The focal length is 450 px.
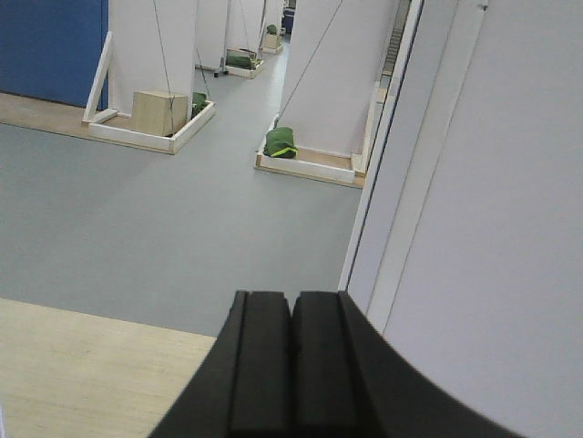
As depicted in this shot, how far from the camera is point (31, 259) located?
158.8 centimetres

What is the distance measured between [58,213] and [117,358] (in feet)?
2.919

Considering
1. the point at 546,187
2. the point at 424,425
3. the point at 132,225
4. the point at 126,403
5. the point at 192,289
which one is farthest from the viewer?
the point at 132,225

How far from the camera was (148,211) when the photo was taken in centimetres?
202.2

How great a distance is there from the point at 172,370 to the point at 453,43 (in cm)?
109.8

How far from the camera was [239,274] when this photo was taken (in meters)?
1.704

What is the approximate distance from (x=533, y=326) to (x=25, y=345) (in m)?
1.248

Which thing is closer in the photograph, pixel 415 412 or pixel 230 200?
pixel 415 412

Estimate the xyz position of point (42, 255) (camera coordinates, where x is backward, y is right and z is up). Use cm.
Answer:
(-161.2, -87.3, -18.6)

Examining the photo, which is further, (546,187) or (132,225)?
(132,225)

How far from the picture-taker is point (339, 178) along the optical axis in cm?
273.0

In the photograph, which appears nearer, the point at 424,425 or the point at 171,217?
the point at 424,425

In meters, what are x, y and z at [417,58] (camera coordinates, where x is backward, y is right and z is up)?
(-0.460, 0.129, 0.146)

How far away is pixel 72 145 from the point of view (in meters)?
2.568

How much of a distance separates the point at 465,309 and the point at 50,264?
4.769 feet

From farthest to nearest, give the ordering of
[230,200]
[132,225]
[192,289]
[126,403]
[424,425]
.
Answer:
[230,200], [132,225], [192,289], [126,403], [424,425]

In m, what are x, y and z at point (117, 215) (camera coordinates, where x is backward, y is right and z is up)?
(-1.939, -0.732, -0.054)

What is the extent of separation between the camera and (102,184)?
7.163 ft

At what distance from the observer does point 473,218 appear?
52.6 cm

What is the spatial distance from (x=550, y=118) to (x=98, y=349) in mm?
1224

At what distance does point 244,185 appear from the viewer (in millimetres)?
2453

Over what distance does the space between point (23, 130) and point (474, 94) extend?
278.0 cm

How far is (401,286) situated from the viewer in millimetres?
571
